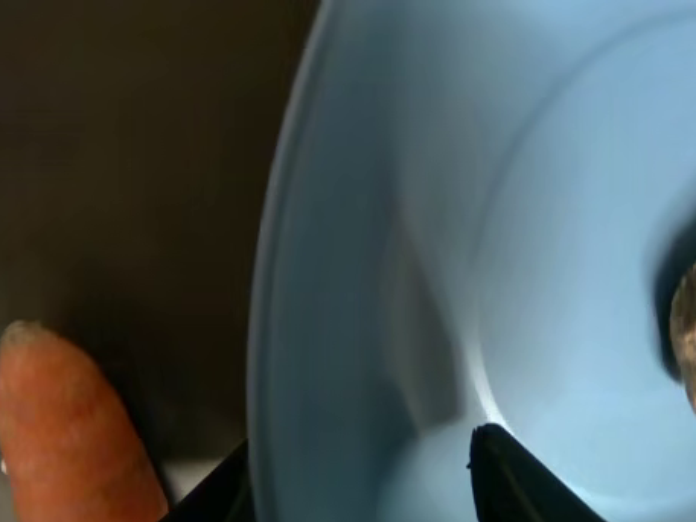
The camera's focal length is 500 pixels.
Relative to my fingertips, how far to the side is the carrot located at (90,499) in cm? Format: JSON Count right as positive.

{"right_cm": -4.4}

